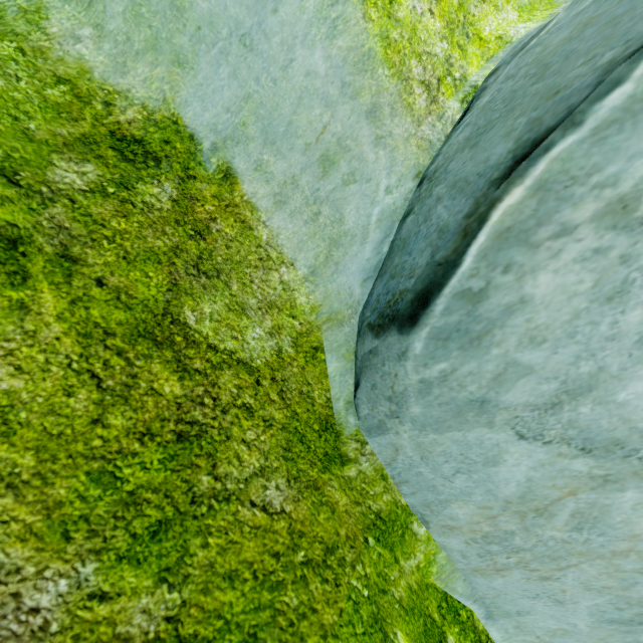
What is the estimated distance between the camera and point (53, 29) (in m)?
0.86

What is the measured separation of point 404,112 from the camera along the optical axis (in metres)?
1.04

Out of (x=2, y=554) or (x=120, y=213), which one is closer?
(x=2, y=554)

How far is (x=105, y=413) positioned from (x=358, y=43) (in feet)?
3.93

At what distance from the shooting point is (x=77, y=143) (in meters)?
0.85

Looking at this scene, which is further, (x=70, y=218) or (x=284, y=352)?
(x=284, y=352)

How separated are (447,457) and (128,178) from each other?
1.18 meters

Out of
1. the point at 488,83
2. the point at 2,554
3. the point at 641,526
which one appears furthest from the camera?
the point at 488,83

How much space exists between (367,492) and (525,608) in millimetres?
581

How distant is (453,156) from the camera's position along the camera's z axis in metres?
0.97

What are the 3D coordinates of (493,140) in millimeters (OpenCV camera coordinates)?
(445, -469, 831)

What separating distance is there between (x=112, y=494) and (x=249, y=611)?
395 mm

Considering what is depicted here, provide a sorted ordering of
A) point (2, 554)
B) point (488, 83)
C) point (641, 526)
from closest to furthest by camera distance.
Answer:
1. point (2, 554)
2. point (641, 526)
3. point (488, 83)

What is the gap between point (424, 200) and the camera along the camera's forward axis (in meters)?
0.98

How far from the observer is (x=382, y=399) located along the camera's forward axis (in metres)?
0.95

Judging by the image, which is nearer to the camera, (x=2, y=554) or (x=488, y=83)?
(x=2, y=554)

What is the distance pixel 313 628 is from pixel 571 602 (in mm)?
745

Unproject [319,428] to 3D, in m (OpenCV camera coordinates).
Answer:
(0.00, 0.34, 1.02)

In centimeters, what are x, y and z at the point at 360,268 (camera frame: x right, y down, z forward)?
(13, -18, 112)

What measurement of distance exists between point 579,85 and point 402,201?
493 millimetres

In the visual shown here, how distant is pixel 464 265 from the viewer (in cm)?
76

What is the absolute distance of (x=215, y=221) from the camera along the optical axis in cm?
101

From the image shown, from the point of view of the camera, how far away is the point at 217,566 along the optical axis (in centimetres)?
72
